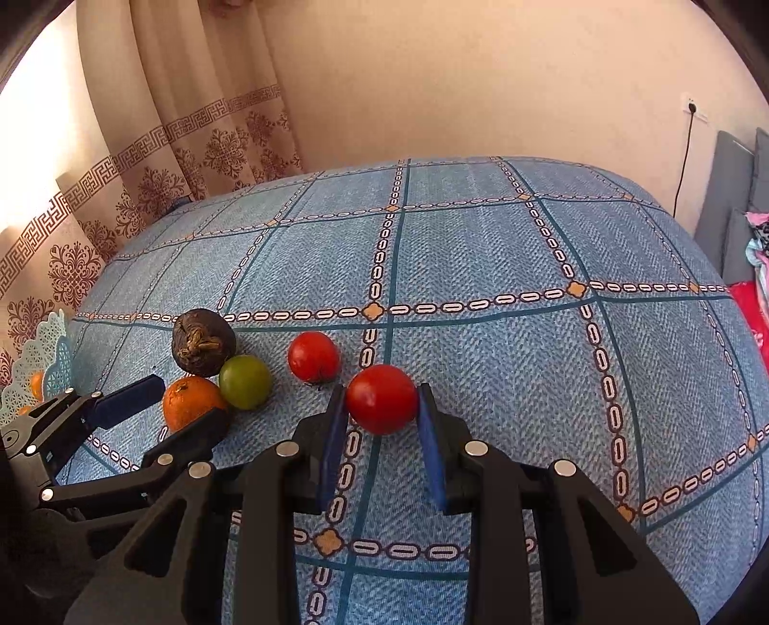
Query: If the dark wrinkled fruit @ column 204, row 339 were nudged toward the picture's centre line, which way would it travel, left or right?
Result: right
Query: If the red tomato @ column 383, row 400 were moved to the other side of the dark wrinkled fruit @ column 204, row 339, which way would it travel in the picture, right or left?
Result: left
